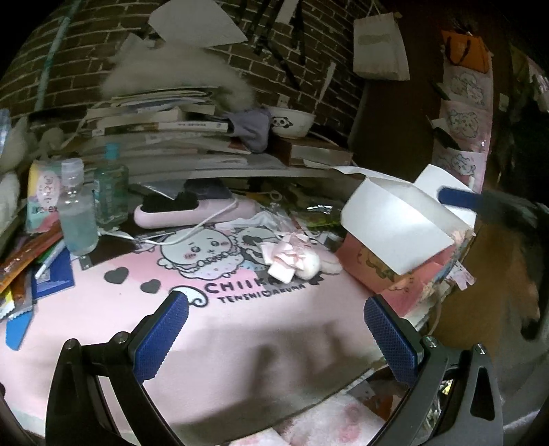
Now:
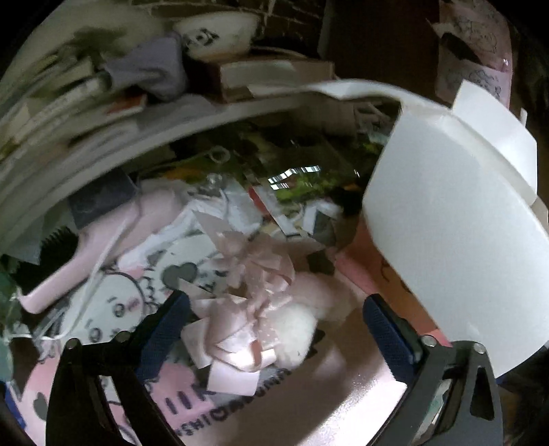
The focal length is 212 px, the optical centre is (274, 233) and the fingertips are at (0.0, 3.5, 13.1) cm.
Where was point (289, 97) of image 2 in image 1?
[323, 170]
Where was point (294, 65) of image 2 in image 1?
[330, 151]
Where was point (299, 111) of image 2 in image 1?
[327, 181]
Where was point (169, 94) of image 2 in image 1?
[256, 149]
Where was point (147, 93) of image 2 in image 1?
[243, 143]
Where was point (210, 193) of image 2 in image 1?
[271, 211]
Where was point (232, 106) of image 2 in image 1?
[293, 168]
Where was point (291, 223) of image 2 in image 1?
[313, 235]
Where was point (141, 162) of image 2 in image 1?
[230, 183]
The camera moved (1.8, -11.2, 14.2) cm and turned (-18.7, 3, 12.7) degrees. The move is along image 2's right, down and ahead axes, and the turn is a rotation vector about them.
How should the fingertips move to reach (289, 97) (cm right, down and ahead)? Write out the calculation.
In image 1: (323, 170)
Lens distortion: too large to triangulate
Depth ≈ 20.6 cm
Right of the camera ≈ 1.8 cm
Down from the camera ≈ -15.7 cm
From the fingertips = (right, down, depth) - fingertips = (1.8, -15.7, 20.6) - (0.0, 3.5, 13.1) = (1.8, -19.2, 7.5) cm
Is that point where the fingertips would close? no
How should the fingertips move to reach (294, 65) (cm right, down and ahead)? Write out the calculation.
In image 1: (330, 151)
Lens distortion: too large to triangulate
Depth ≈ 19.0 cm
Right of the camera ≈ 2.4 cm
Down from the camera ≈ -19.9 cm
From the fingertips = (right, down, depth) - fingertips = (2.4, -19.9, 19.0) - (0.0, 3.5, 13.1) = (2.4, -23.4, 5.9) cm
Is that point where the fingertips would close? no
